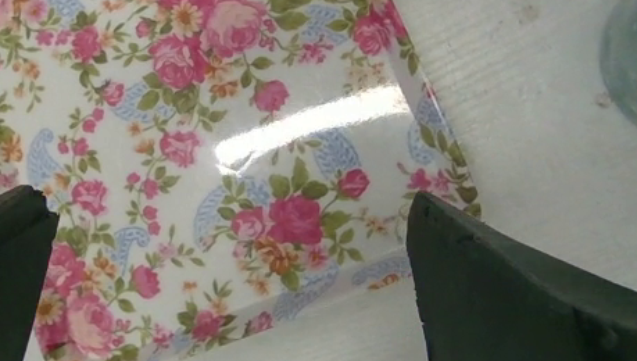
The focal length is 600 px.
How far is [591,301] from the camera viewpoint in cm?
8.6

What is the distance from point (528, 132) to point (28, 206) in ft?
0.663

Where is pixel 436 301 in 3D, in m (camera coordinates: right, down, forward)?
(0.024, 0.025, 0.131)

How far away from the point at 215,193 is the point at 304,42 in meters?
0.081

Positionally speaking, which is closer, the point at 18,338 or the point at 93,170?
the point at 18,338

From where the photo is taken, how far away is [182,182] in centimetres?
28.1

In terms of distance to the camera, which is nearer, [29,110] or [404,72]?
[404,72]

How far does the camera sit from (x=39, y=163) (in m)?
0.292

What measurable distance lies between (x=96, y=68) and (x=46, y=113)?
36mm

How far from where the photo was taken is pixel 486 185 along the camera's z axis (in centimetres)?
26.3

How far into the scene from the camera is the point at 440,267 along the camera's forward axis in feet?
0.418

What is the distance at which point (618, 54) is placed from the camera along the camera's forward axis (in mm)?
226

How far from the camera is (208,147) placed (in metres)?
0.278

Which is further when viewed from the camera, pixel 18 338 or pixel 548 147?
pixel 548 147

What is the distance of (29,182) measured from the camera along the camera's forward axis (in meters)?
0.294

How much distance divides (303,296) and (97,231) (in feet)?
0.350

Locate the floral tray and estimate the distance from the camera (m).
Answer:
[188, 43], 0.278 m

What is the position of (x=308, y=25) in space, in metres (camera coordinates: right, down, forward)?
(-0.005, -0.070, 0.270)
